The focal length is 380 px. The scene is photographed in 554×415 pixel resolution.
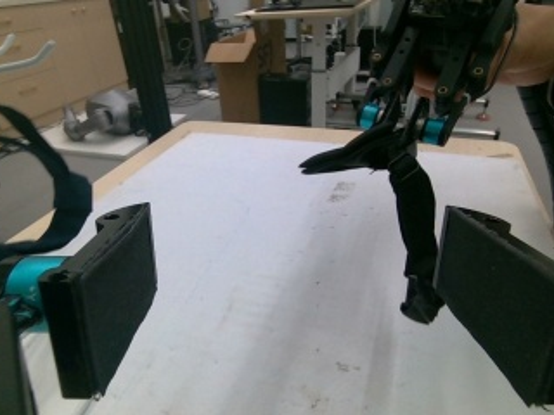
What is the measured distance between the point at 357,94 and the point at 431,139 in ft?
8.61

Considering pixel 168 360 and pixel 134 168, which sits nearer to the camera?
pixel 168 360

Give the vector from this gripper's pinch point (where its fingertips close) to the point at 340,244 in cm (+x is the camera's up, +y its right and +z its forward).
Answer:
(-2.9, 5.8, 26.2)

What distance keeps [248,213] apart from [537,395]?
0.37m

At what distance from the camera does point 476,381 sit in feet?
0.82

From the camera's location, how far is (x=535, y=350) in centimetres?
6.9

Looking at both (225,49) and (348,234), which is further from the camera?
(225,49)

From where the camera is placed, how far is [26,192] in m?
1.85

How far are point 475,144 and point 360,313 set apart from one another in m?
0.39

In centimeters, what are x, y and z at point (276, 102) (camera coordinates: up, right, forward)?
(61.5, -0.7, 220.7)

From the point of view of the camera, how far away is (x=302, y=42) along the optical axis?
11.921 feet

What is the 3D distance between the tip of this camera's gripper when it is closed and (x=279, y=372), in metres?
0.18

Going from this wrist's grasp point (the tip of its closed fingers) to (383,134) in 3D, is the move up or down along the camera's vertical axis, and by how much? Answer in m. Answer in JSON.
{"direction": "up", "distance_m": 0.045}

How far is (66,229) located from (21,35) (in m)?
2.91

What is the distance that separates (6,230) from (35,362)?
64.12 inches

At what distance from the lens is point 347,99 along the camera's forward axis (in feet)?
8.49

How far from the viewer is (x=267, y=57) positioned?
2267mm

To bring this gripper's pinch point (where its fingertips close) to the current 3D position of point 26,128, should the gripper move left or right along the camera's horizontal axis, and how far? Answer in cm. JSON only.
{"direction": "left", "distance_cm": 12.3}

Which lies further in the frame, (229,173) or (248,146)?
(248,146)

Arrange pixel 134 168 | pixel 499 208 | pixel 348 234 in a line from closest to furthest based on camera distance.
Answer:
pixel 348 234 → pixel 499 208 → pixel 134 168

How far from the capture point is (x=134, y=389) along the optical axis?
0.25m

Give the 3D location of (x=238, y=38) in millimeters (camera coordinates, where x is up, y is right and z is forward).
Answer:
(1026, -238, 2265)

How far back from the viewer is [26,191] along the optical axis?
1.86 m

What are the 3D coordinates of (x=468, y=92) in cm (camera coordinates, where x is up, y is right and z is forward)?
(7.1, 11.8, 23.7)

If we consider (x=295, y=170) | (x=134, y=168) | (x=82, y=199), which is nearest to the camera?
(x=82, y=199)

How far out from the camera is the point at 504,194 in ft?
1.45

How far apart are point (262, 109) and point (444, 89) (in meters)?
2.09
